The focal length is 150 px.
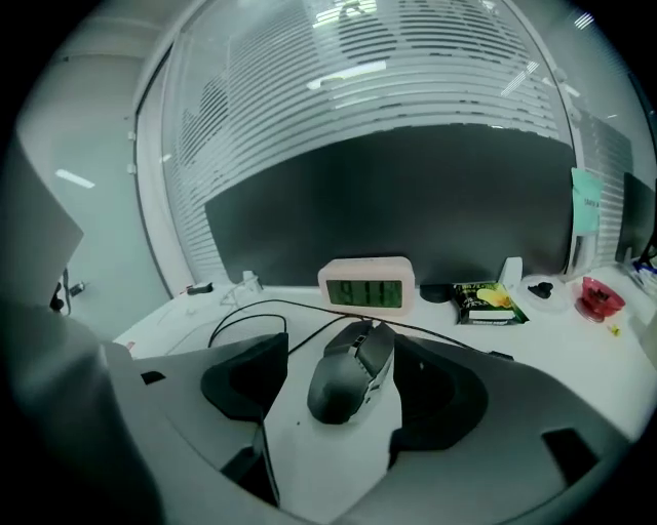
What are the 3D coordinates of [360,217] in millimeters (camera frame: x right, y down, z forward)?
(41, -64, 224)

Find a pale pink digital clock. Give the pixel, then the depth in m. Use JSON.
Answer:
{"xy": [369, 285], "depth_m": 0.204}

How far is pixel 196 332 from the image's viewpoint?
238mm

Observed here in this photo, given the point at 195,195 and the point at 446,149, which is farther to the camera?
the point at 195,195

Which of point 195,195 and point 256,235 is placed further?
point 195,195

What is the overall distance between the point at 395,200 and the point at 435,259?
10.9 centimetres

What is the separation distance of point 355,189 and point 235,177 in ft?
1.11

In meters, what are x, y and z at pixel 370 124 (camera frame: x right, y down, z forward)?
(0.065, -0.242, 0.217)

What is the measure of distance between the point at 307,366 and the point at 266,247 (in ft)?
0.78

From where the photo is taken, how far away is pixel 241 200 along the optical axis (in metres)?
0.28

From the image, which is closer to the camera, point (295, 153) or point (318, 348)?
point (318, 348)

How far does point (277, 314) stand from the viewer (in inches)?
10.53

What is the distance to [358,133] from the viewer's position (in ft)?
0.75

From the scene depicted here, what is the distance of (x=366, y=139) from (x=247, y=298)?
0.39 m

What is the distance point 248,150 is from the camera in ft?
0.98

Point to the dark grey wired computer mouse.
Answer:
(353,368)

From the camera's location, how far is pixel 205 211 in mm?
334

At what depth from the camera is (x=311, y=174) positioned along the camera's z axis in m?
0.22

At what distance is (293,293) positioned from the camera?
32.2cm
